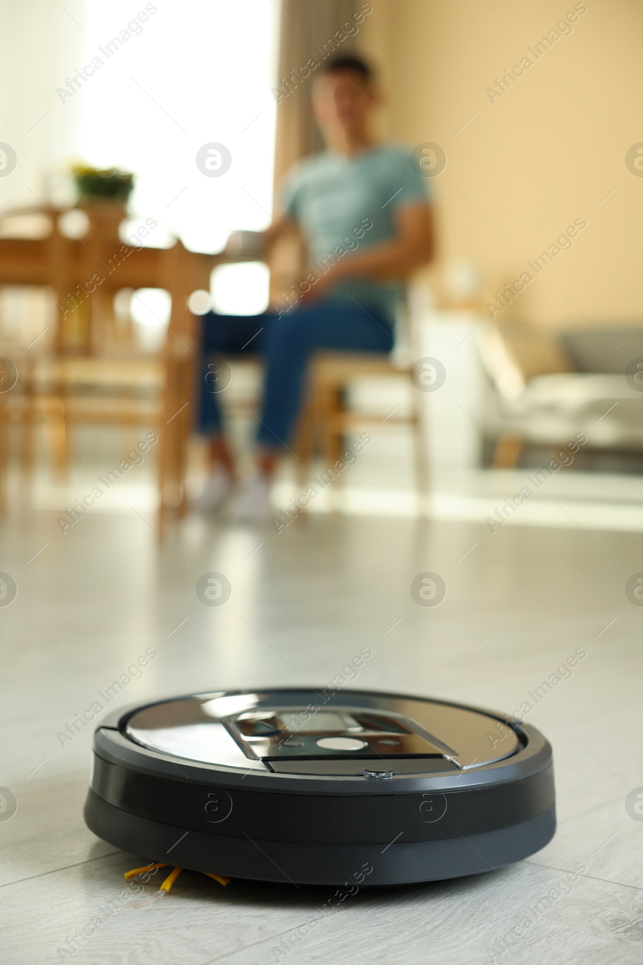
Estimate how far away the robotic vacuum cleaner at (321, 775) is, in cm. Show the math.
Edges: (90, 787), (555, 787)
Physical span ≈ 27.5 cm
Apparent span = 555 − 90 = 465 px
Focal length ≈ 1020 px
Distance from the camera = focal length × physical span / apparent span = 1020 × 27.5 / 465 = 60.3 cm
